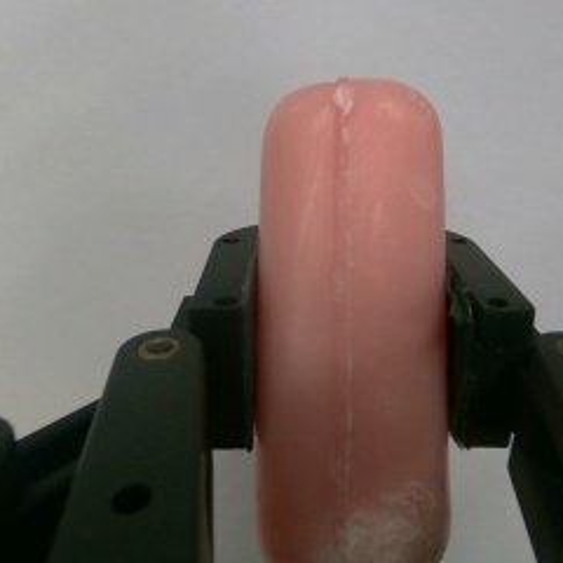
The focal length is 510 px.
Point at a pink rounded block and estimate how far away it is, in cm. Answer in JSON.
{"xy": [350, 399], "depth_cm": 8.1}
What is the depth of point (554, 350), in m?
0.08
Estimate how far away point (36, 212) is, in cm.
16.0
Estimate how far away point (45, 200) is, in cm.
16.1
